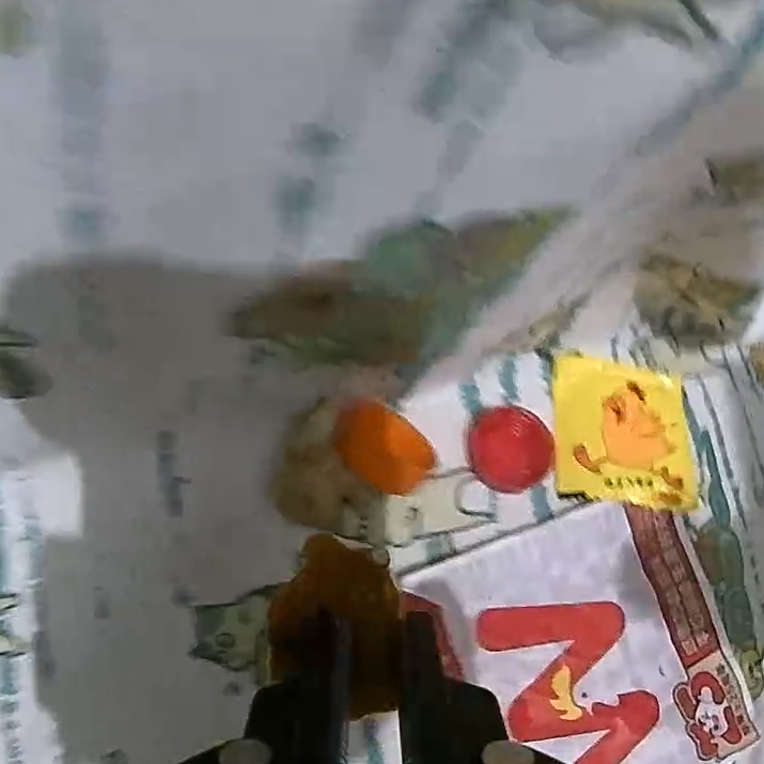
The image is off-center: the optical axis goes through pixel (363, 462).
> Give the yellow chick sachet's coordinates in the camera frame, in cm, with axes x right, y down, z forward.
(9.8, -1.0, 23.2)
